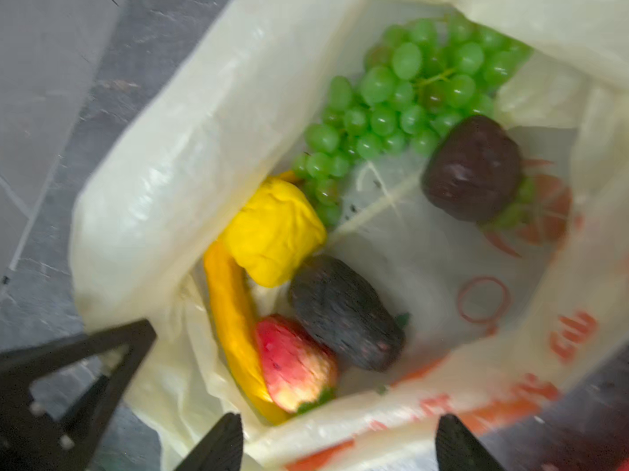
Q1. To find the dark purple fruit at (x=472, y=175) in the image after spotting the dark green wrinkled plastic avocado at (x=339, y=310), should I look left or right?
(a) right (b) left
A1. a

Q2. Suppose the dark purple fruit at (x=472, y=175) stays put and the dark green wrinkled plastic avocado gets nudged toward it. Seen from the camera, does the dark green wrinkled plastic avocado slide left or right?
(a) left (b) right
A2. b

